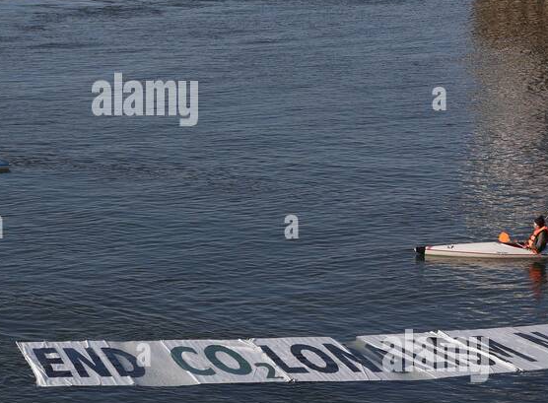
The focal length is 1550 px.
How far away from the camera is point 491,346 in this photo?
35.1 metres

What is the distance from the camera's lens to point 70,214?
4312 centimetres

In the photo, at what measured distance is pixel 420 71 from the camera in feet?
209

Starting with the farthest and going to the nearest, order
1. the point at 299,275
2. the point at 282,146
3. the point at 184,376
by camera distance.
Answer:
the point at 282,146, the point at 299,275, the point at 184,376

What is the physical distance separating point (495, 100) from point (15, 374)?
104 feet

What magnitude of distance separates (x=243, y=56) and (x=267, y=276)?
27.2 meters

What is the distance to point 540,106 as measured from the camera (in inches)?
2318

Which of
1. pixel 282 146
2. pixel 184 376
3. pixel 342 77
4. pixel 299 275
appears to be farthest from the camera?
pixel 342 77

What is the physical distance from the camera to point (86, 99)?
56.6 meters

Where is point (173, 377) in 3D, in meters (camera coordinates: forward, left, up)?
(32.53, 2.10, -3.70)

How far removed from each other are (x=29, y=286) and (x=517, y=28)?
40.8 metres

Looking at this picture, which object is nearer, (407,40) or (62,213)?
(62,213)

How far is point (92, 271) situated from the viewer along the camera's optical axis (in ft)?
127

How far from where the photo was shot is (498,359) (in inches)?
1349

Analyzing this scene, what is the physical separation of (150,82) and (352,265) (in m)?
21.2

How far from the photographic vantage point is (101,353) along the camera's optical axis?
33.5 metres

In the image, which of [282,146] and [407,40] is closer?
[282,146]

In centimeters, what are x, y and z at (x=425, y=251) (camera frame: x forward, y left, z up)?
(4060, -390, -129)

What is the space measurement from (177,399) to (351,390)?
361 cm

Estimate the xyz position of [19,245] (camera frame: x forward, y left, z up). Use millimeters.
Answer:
(40619, 6725, -1182)

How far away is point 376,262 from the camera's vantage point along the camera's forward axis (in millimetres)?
40221

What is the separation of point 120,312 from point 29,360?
3.50 meters

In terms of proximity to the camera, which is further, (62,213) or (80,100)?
(80,100)
